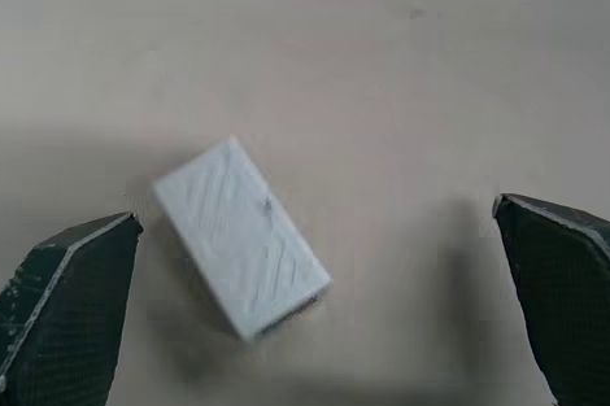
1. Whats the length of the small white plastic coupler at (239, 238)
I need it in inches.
1.4in
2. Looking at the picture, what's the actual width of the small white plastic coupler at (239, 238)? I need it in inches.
0.7in
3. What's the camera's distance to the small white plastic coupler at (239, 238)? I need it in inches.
3.6in
